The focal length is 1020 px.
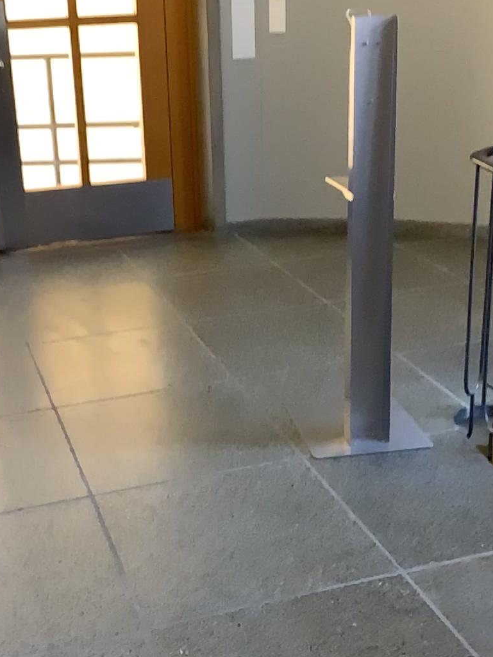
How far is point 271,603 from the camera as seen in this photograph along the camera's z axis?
8.45 ft

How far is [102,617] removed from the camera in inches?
99.3

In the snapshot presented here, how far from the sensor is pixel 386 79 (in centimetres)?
309

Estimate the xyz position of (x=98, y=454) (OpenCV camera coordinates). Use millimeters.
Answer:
(-483, 411, 3324)

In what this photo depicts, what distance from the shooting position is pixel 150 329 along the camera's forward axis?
4.37 m

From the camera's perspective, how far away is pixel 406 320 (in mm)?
4342

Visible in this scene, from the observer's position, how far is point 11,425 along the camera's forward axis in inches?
139

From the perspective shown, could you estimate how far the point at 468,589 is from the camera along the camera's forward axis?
261 cm

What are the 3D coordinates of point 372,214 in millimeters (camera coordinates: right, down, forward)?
(386, -352, 3159)

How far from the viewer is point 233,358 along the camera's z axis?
4044mm

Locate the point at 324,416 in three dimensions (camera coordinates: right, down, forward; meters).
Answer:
(0.27, 0.30, 3.57)

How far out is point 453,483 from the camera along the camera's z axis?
3128mm
